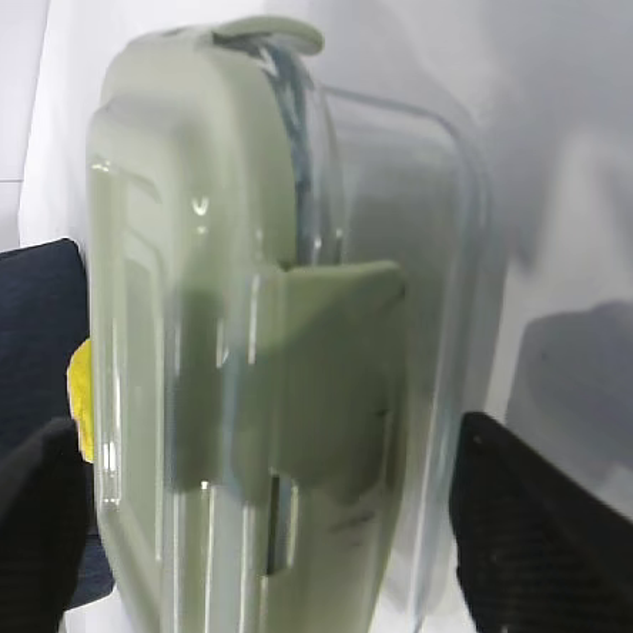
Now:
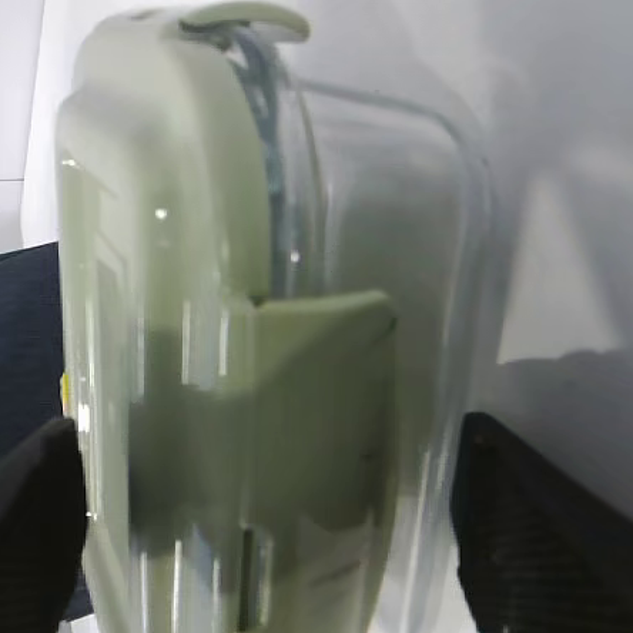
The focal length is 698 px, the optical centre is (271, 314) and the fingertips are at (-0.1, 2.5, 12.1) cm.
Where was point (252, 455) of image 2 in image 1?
[283, 401]
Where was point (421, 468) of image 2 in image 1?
[424, 452]
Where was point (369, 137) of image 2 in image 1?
[378, 136]
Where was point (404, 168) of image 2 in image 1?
[408, 164]
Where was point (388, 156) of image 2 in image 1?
[394, 152]
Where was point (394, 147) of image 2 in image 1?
[400, 145]
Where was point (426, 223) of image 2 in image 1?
[428, 213]
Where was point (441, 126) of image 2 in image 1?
[441, 126]
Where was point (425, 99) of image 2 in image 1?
[427, 103]
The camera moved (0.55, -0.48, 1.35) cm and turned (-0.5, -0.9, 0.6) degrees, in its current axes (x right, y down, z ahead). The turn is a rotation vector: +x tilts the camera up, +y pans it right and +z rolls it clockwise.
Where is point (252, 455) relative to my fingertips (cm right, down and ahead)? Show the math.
Same point in image 1: (283, 401)
Lens distortion: small
Without the rotation = (283, 401) rotated by (0.5, 0.9, -0.6) degrees = (295, 395)
Parallax in y = 395 - 455 = -60 px
Pixels from centre = 395 - 314 = 81 px
Depth = (focal length * move down - pixels from centre * move ahead) / parallax = (698 * (-0.48) - 81 * 1.35) / (-60) = (-335.04 - 109.35) / (-60) = -444.39 / (-60) = 7.4 cm
Right of the camera = (x - centre x) * depth / focal length = (252 - 271) * 7.4 / 698 = -0.2 cm
Down from the camera = (y - centre y) * depth / focal length = (455 - 314) * 7.4 / 698 = 1.5 cm
Offset = (right, down, depth) - fingertips = (-0.2, 1.5, 7.4) - (-0.1, 2.5, 12.1) = (-0.1, -1.0, -4.7) cm
Between the fingers? no
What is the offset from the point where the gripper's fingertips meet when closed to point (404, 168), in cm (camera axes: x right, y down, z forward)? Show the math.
Same point in image 1: (408, 164)
Lens distortion: small
Without the rotation = (408, 164) rotated by (0.5, 0.9, -0.6) degrees = (418, 156)
Parallax in x = 418 - 404 = 14 px
Pixels from centre = 418 - 271 = 147 px
Depth = (focal length * move right - pixels from centre * move ahead) / parallax = (698 * 0.55 - 147 * 1.35) / 14 = (383.9 - 198.45) / 14 = 185.45 / 14 = 13.2 cm
Right of the camera = (x - centre x) * depth / focal length = (404 - 271) * 13.2 / 698 = 2.5 cm
Down from the camera = (y - centre y) * depth / focal length = (168 - 314) * 13.2 / 698 = -2.8 cm
Offset = (right, down, depth) - fingertips = (2.5, -2.8, 13.2) - (-0.1, 2.5, 12.1) = (2.6, -5.3, 1.1) cm
Between the fingers? no
